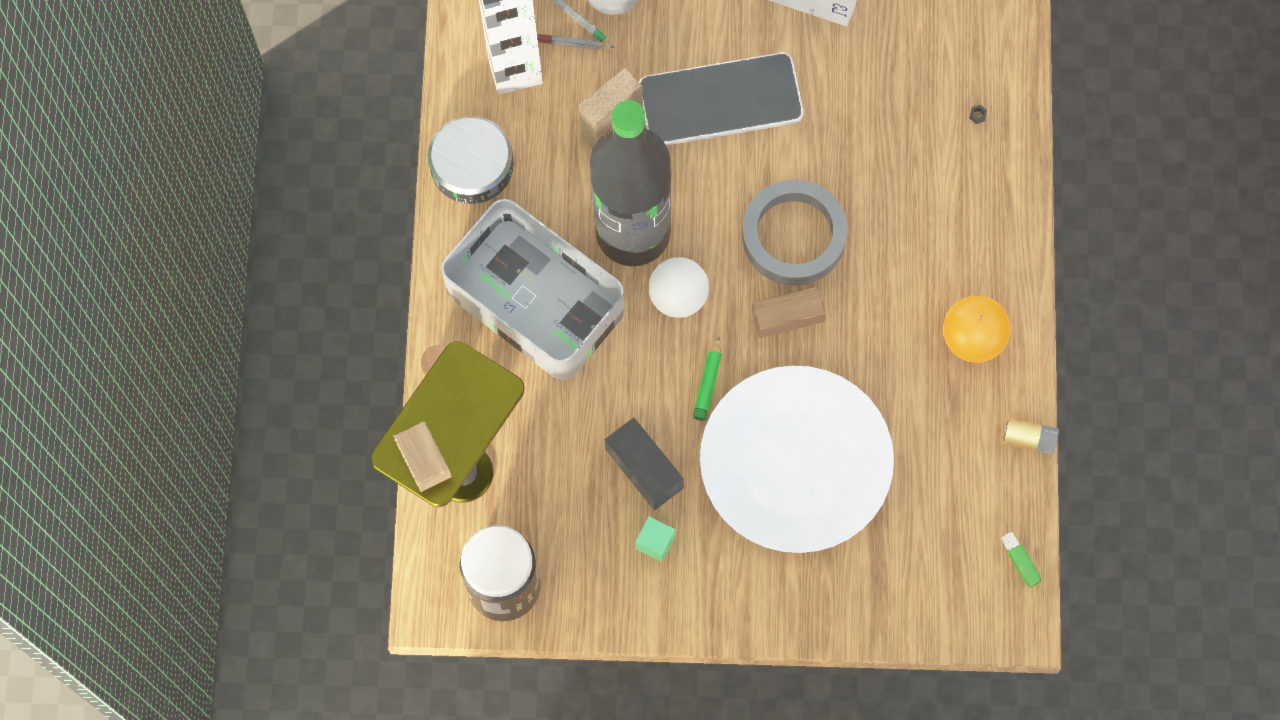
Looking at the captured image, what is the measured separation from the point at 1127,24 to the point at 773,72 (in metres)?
1.183

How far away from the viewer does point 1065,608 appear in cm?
343.6

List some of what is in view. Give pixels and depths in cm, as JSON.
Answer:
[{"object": "block", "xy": [788, 312], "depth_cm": 255.8}, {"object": "jar", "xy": [500, 573], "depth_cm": 239.1}]

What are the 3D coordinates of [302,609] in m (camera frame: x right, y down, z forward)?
(-0.449, 0.332, 3.448)

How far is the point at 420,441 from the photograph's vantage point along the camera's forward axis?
2330 mm

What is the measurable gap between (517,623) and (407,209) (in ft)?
4.025

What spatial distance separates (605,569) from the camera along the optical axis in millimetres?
2512

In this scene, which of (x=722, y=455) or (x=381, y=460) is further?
(x=722, y=455)

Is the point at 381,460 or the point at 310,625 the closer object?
the point at 381,460

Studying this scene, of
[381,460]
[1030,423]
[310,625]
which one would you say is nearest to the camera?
[381,460]

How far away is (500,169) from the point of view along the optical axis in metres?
2.599

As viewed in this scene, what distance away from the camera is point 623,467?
2.521m

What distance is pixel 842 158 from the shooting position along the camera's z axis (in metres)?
2.636

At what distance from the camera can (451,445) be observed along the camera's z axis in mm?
2359

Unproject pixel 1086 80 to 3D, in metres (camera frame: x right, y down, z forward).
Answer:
(0.630, -0.394, 3.659)

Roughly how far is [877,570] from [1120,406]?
1102 millimetres

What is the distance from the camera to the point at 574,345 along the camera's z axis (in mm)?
2577

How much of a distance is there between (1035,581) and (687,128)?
57.7 cm
